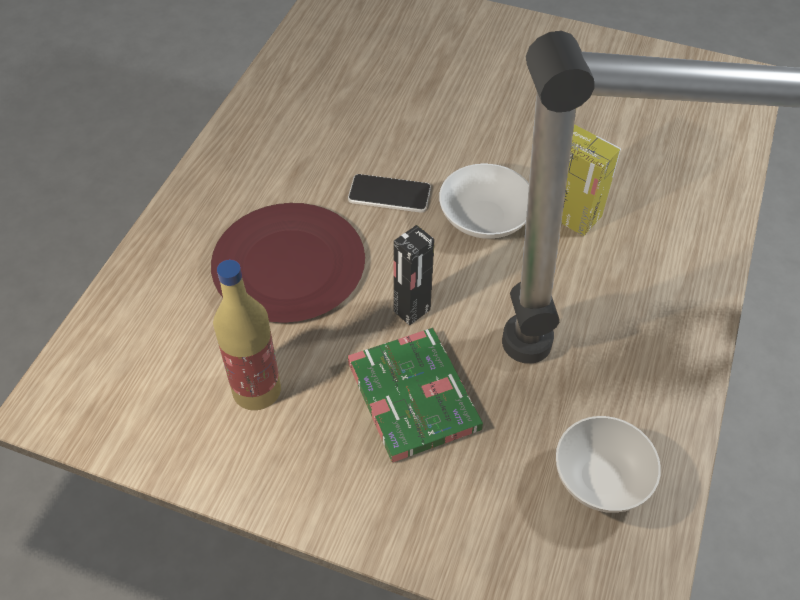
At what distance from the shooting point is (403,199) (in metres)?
1.639

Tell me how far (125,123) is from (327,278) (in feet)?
4.927

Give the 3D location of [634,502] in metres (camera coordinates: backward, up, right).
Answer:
(-1.274, -0.285, 0.330)

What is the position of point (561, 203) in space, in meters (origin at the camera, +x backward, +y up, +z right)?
(-1.169, 0.125, 0.209)

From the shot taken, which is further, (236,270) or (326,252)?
(326,252)

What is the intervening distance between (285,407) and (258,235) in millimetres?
349

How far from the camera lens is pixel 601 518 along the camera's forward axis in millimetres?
1286

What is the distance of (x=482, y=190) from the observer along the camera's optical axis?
1651 mm

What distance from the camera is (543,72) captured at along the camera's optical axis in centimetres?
98.8

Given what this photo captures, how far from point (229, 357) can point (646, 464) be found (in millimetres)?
618

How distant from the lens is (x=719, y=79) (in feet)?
3.434

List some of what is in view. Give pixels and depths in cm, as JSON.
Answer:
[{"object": "bottle", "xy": [245, 342], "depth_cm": 123.8}, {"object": "bowl", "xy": [607, 464], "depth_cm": 133.2}]

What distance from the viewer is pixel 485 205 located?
1.637 metres

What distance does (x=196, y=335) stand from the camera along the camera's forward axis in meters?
1.468

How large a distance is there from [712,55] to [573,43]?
1.037 metres

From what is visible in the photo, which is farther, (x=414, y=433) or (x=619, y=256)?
(x=619, y=256)

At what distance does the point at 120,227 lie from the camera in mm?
2507
